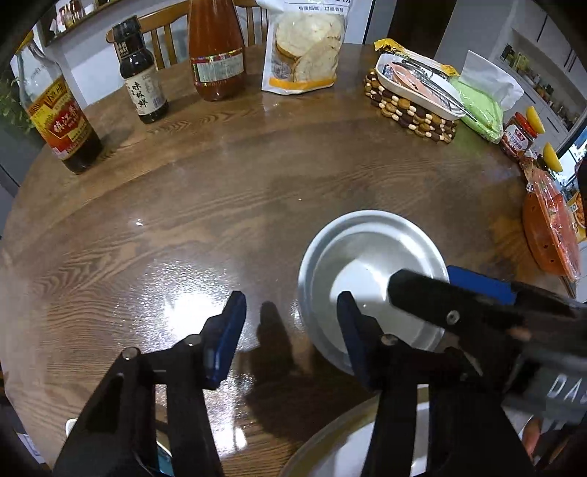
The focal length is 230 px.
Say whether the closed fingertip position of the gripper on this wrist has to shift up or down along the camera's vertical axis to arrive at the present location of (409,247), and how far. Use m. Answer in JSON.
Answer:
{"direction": "up", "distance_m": 0.031}

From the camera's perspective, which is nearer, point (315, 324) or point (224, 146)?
point (315, 324)

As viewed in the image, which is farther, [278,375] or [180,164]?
[180,164]

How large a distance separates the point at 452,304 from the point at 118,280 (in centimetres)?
22.4

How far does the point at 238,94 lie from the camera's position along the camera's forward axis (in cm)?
25.0

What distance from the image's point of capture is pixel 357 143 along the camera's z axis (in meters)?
0.223

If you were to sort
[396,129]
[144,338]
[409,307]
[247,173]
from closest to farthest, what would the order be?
[409,307]
[144,338]
[247,173]
[396,129]

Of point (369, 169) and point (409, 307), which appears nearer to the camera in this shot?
point (409, 307)

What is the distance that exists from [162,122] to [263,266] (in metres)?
0.233

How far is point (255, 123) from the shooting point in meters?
0.225

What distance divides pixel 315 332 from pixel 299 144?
185mm

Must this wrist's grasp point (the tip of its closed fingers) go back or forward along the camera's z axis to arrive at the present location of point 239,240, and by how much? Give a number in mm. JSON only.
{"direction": "forward", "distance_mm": 38}

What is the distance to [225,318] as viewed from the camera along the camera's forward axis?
95 mm

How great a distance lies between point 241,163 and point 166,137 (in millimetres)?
111

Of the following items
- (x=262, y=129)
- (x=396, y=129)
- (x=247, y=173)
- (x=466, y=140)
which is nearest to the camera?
(x=247, y=173)

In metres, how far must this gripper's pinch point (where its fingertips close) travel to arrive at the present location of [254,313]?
0.037

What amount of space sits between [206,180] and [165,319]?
12.5 centimetres

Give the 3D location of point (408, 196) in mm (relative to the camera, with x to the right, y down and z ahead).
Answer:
(113, -43, 199)

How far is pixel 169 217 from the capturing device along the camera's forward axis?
0.173 m

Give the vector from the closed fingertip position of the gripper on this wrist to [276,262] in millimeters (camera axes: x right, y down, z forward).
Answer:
(-13, -18, 34)

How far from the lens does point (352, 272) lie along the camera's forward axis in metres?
0.156

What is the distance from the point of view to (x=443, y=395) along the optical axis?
51 millimetres

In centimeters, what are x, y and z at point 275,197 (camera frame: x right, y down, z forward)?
(-1.6, -3.5, 18.7)

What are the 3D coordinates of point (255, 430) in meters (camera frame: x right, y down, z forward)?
(-0.027, 0.133, 0.113)

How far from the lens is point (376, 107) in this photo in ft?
0.855

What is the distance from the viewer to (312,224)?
179mm

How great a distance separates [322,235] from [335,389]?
0.110 meters
